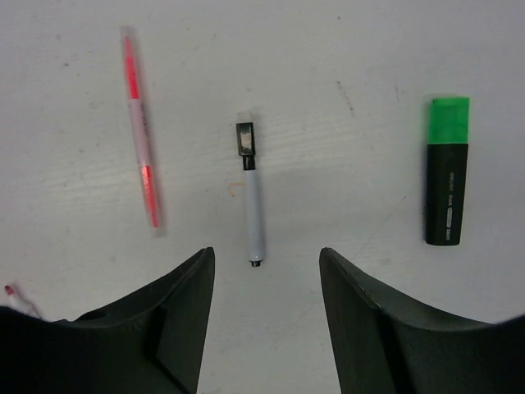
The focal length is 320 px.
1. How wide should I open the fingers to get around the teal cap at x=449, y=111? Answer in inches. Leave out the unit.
1.0
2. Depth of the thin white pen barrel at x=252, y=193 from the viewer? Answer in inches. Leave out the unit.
9.4
